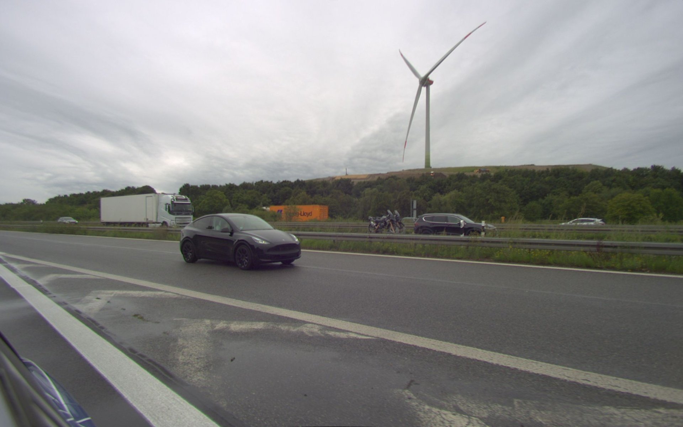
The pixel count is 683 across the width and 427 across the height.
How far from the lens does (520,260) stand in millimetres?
11105

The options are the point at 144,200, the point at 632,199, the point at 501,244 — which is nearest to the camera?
the point at 501,244

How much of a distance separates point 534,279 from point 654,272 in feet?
11.4

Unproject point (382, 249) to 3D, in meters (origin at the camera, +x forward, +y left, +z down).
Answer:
(14.06, -1.84, 1.42)

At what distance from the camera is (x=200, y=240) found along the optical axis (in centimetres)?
1149

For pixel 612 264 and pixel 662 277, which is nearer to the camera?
pixel 662 277

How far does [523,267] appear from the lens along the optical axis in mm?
9911

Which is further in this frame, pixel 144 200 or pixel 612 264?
pixel 144 200

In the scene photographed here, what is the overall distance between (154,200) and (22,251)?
2231 centimetres

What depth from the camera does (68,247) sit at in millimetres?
17815

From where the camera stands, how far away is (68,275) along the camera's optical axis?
898 cm

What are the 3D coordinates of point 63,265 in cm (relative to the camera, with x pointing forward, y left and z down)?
(1109, 853, 161)

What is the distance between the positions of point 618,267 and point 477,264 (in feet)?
11.9

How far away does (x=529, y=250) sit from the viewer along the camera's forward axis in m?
11.4

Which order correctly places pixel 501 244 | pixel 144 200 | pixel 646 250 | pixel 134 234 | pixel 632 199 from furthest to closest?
1. pixel 632 199
2. pixel 144 200
3. pixel 134 234
4. pixel 501 244
5. pixel 646 250

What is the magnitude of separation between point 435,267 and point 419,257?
2.35 metres

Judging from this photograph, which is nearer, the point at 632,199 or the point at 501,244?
the point at 501,244

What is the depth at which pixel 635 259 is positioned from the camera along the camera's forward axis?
947cm

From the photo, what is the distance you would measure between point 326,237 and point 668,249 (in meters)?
11.4

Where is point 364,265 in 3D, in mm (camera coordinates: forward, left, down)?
(10370, -821, 1514)

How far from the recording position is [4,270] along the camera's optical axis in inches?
397

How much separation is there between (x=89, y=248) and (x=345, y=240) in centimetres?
1254

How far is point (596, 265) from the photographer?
997cm
